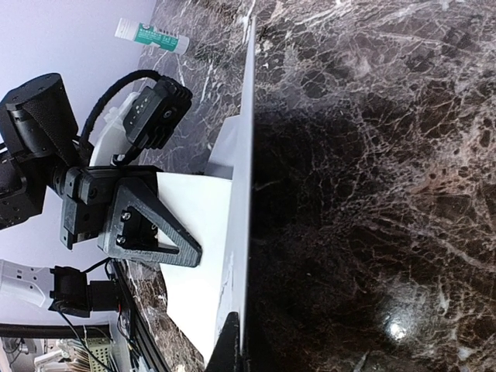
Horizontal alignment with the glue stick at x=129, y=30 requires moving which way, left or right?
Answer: left
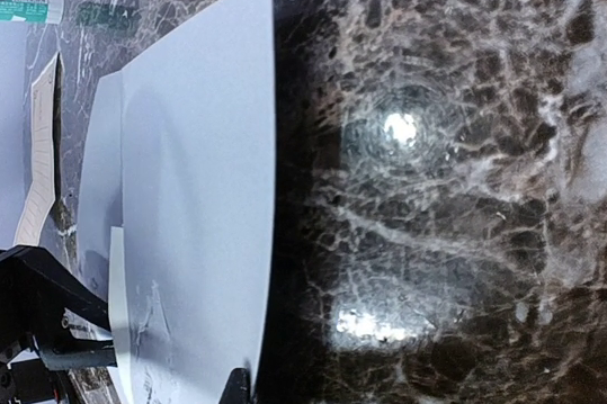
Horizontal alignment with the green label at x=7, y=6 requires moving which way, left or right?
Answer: left
